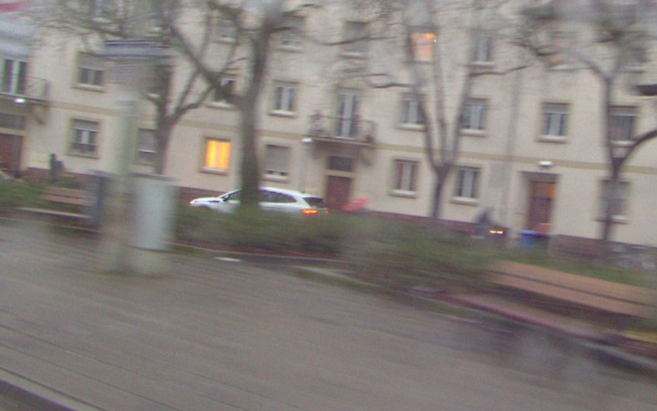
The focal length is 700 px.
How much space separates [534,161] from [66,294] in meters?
24.4

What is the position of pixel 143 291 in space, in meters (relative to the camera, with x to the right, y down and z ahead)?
(-2.19, 1.01, 9.07)

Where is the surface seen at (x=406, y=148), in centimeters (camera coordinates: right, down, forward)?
(365, -253, 3242)

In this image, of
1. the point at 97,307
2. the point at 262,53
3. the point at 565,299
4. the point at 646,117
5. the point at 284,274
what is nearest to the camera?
the point at 565,299

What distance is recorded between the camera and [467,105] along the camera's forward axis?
2697 centimetres

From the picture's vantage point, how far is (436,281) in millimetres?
9300

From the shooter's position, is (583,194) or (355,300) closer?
(355,300)

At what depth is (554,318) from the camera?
7094mm

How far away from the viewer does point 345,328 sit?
7.45 m

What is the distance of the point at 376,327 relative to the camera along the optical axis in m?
7.60

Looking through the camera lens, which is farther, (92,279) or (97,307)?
(92,279)

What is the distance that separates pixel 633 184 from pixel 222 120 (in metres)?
19.4

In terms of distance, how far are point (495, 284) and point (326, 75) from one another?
2642 centimetres

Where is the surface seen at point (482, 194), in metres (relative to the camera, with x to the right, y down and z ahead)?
(6.89, -0.46, 30.60)

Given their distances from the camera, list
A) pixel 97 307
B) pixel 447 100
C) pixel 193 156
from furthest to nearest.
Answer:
pixel 193 156 → pixel 447 100 → pixel 97 307

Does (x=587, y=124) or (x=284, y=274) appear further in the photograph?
(x=587, y=124)

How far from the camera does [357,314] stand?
8362mm

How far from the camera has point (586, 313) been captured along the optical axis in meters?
7.39

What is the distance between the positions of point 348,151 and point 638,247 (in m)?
14.1

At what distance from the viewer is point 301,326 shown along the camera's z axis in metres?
7.55

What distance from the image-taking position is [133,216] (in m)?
10.2

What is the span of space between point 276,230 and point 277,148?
21424 mm

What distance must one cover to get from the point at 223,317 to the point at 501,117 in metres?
24.9
